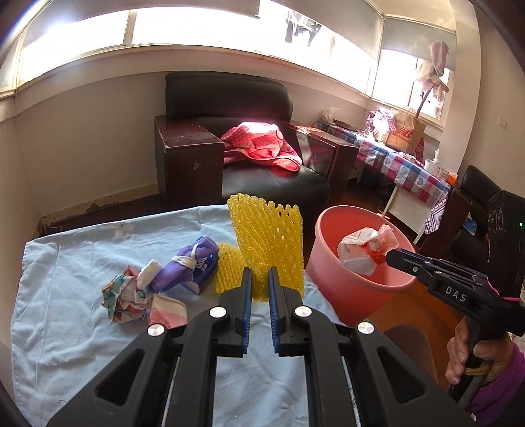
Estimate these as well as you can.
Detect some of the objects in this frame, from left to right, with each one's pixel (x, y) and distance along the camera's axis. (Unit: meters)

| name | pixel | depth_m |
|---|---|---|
| purple plastic package | [193, 264] | 0.232 |
| black leather armchair | [201, 106] | 0.899 |
| red cloth | [262, 143] | 0.942 |
| white plastic bag | [326, 116] | 1.645 |
| pink plastic bucket | [353, 296] | 0.280 |
| white plastic bag | [360, 252] | 0.198 |
| brown paper bag | [409, 131] | 1.257 |
| checkered tablecloth | [413, 179] | 1.108 |

